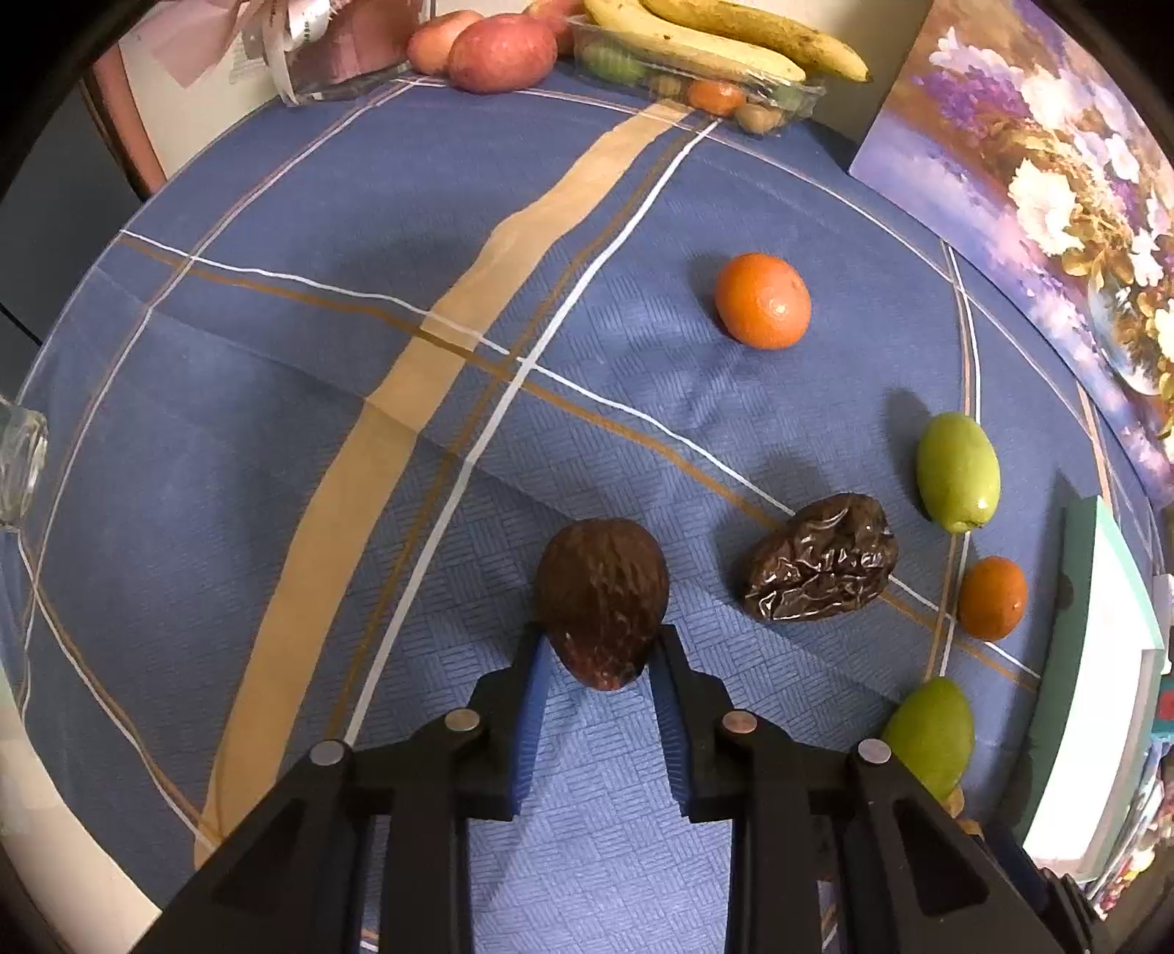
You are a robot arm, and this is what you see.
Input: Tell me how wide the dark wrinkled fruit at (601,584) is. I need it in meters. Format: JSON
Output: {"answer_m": 0.033}
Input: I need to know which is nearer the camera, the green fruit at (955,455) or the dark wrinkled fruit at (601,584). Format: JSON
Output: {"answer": "dark wrinkled fruit"}
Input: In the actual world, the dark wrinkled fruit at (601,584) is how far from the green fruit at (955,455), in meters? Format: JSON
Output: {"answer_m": 0.142}
